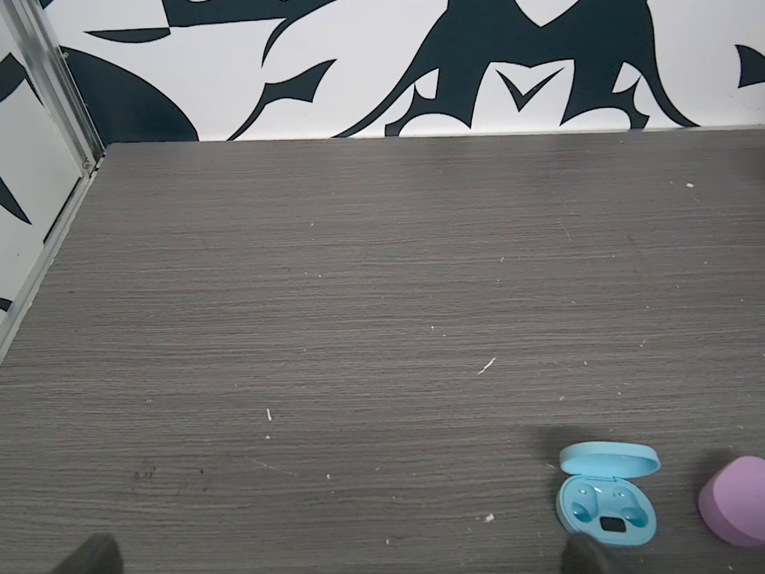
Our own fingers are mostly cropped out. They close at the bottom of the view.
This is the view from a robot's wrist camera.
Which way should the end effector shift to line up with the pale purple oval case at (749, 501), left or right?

right

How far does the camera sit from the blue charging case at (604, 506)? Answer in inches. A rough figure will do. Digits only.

12

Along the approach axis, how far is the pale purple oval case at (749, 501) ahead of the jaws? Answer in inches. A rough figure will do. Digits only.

6

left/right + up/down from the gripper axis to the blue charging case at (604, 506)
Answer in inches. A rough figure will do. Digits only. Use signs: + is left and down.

-7, 6

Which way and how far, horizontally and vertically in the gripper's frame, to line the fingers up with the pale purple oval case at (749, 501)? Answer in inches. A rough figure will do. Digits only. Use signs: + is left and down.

-11, 6

